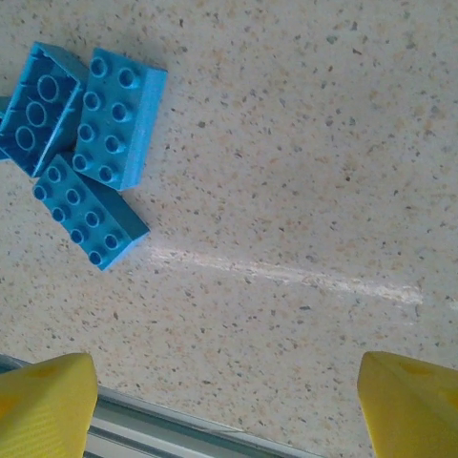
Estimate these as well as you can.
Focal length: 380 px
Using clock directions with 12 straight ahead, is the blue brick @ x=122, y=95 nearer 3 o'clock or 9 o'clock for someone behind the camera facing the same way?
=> 9 o'clock
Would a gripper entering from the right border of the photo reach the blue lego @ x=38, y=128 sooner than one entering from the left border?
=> No
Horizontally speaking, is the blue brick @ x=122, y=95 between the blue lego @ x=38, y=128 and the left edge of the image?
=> No
